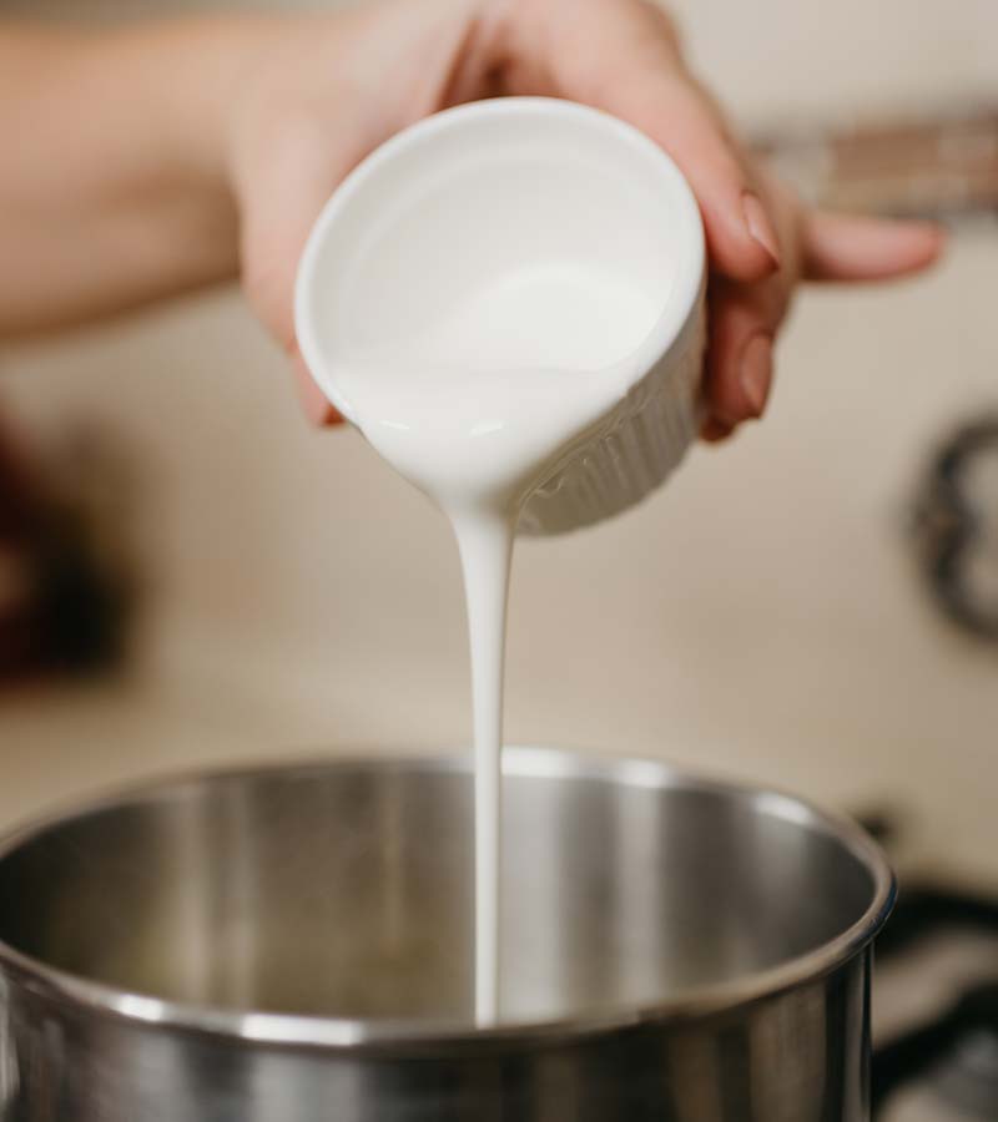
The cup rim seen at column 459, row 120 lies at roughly 379 mm from the camera.
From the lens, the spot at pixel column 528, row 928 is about 422 mm away.
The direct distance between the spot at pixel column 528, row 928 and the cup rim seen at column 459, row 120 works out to 155 mm.
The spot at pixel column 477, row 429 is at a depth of 367 mm.
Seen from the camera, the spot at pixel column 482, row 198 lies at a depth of 391 mm.
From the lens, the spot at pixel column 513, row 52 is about 436 mm away.
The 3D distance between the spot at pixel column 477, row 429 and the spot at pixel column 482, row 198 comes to 49 mm.
